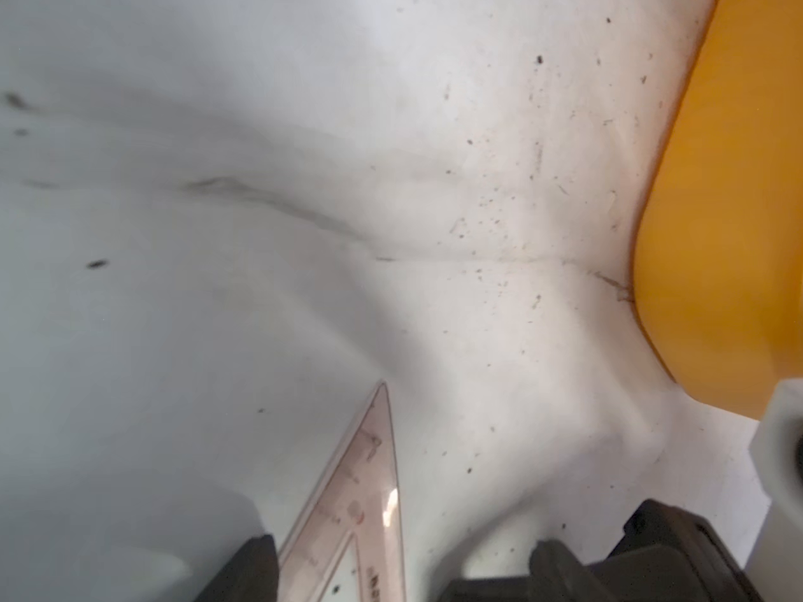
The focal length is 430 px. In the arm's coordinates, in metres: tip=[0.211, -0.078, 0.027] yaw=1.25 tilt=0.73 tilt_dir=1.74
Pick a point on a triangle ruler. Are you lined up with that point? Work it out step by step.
Triangle ruler: at (347, 579)
Where the gripper would land if lowered straight down: (367, 527)
Error right in the image ~ -0.006 m
Error up in the image ~ -0.011 m
Image right, in the arm's axes = (cos(yaw), sin(yaw)) = (cos(1.25), sin(1.25)) = (0.315, 0.949)
Image up, in the arm's axes = (-sin(yaw), cos(yaw)) = (-0.949, 0.315)
Move = error right * image right + error up * image up = -0.006 * (0.315, 0.949) + (-0.011) * (-0.949, 0.315) = (0.009, -0.009) m
Target = tip + move = (0.211, -0.078) + (0.009, -0.009) = (0.220, -0.087) m
Length of the move = sqrt(0.009**2 + (-0.009)**2) = 0.013 m
Lined up (within 0.02 m)? 0.013 < 0.02, so yes
